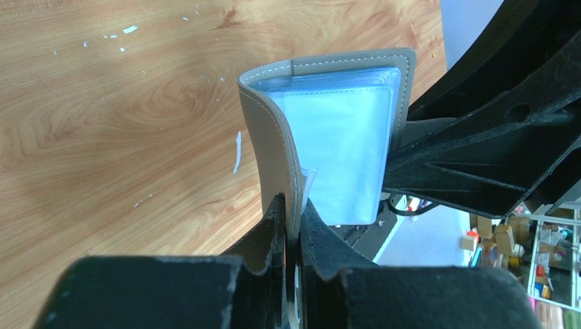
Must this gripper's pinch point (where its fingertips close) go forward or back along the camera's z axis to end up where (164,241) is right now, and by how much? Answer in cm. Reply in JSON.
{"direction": "forward", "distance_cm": 4.6}

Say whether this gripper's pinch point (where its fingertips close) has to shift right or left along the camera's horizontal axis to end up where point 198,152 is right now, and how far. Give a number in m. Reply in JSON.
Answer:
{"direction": "left", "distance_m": 0.068}

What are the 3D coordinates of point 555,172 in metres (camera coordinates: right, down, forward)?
(0.127, 0.002, 0.144)

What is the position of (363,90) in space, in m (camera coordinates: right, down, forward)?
(0.030, -0.035, 0.133)

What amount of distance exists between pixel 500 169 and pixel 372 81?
0.270 ft

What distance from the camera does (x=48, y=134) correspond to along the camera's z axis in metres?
0.15

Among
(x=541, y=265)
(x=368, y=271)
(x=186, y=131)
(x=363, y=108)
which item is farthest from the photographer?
(x=541, y=265)

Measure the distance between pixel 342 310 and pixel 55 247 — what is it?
0.18 meters

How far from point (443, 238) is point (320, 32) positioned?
0.57m

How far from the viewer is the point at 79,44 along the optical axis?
0.508 ft

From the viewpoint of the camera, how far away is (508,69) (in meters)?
0.14

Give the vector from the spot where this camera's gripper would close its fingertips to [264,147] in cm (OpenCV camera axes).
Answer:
(-1.3, -2.7, -0.7)

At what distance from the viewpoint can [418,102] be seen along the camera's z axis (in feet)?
0.54

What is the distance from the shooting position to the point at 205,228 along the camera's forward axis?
0.713ft

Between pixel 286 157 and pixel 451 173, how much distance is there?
9.0cm

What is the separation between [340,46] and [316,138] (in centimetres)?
22.2

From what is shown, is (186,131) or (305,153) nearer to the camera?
(305,153)

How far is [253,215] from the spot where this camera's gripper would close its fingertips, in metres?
0.11

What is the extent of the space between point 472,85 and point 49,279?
0.786 feet

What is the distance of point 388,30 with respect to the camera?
16.17 inches

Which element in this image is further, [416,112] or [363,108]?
[416,112]

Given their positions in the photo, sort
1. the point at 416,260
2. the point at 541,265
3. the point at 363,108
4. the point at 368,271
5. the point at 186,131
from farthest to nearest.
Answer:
the point at 541,265 > the point at 416,260 > the point at 186,131 > the point at 363,108 > the point at 368,271

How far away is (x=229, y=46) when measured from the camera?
0.22m

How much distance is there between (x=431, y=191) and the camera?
0.538 ft

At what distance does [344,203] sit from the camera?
157mm

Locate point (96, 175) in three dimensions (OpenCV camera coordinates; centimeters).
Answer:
(-11.1, 0.4, 16.4)

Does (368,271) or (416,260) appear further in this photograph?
(416,260)
